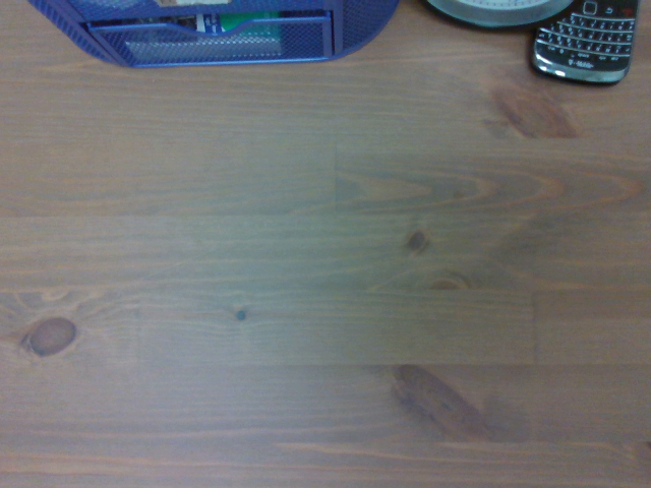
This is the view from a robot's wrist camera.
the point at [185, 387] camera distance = 35 centimeters.
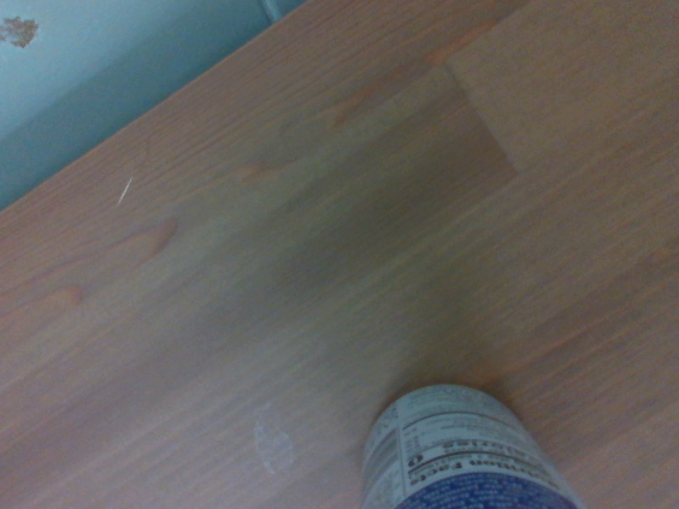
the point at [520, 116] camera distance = 25 centimeters.
